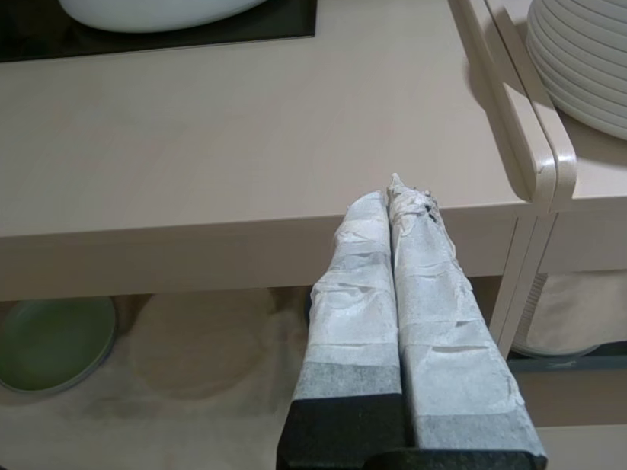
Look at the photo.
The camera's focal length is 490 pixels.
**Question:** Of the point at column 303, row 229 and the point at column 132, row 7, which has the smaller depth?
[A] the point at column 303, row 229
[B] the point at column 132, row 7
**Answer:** A

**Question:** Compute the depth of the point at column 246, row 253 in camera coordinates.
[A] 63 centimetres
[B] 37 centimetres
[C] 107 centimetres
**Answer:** B

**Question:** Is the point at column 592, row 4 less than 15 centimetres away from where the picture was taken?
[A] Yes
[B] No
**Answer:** B

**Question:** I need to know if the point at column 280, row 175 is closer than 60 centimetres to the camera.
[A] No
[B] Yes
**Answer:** B

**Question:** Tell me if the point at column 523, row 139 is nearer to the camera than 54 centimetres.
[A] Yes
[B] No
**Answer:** A

